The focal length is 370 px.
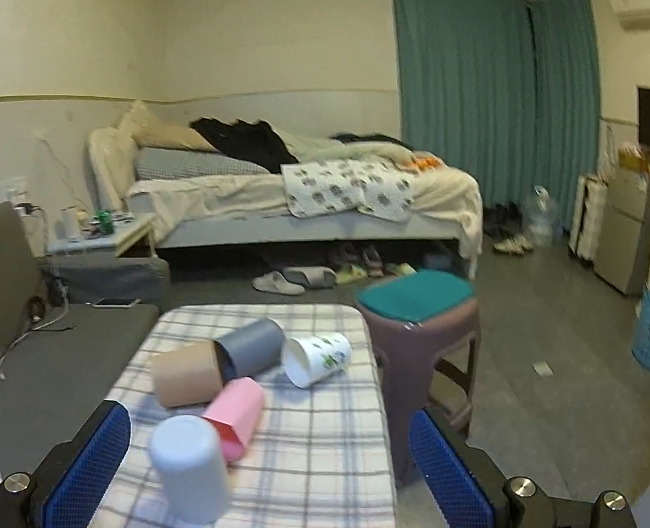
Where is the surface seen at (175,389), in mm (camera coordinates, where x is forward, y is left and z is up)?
(425, 186, -157)

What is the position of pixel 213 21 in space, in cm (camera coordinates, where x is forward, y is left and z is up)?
(282.7, 91.7, 229.0)

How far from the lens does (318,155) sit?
2292 mm

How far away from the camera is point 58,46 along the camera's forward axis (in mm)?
1321

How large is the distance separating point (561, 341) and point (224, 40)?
3.420m

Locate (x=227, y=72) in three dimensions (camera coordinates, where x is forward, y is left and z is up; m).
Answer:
(3.018, 0.822, 1.773)

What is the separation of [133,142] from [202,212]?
756 mm

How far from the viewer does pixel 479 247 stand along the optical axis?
2026 mm

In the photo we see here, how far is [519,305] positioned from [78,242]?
85.83 inches

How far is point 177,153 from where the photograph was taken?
2.044 metres

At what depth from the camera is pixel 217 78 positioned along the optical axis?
302.7 centimetres

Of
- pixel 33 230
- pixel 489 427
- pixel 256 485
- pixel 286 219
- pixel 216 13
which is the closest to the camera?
pixel 256 485

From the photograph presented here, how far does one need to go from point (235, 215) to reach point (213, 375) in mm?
1567

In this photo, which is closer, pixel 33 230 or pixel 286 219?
pixel 33 230

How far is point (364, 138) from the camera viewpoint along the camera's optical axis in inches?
107.95

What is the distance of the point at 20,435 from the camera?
1.834 ft

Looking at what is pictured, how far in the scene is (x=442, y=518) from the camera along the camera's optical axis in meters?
0.748

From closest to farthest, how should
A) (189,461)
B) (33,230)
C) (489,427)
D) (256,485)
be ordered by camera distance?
1. (189,461)
2. (256,485)
3. (489,427)
4. (33,230)

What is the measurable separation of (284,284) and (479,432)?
4.101 ft

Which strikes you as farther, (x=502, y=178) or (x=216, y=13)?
(x=502, y=178)

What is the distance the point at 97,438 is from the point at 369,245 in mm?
2187

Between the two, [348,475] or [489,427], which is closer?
[348,475]

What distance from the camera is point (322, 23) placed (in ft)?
9.648
